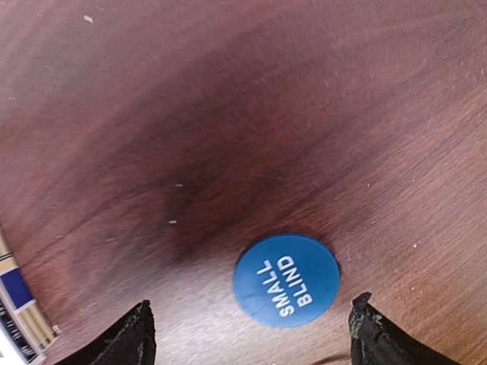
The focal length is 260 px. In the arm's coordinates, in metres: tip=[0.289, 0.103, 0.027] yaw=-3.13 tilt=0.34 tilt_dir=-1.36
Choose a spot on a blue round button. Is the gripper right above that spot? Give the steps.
Blue round button: pixel (286, 279)
Spot straight below the gripper: (254, 297)
Offset right in the picture: about 0.014 m
Offset up in the picture: about 0.010 m
Picture right, in the arm's axes = (cos(yaw), sin(yaw)) = (cos(-3.13), sin(-3.13)) = (-1.000, -0.012)
Picture up, in the arm's axes = (-sin(yaw), cos(yaw)) = (0.012, -1.000)
Move = offset right * picture right + offset up * picture up = 0.014 * (-1.000, -0.012) + 0.010 * (0.012, -1.000) = (-0.014, -0.010) m
New position = tip + move = (0.289, 0.103) + (-0.014, -0.010) = (0.275, 0.093) m
Distance to move = sqrt((-0.014)^2 + (-0.010)^2) = 0.017 m
Lined up (within 0.02 m)? 0.017 < 0.02, so yes
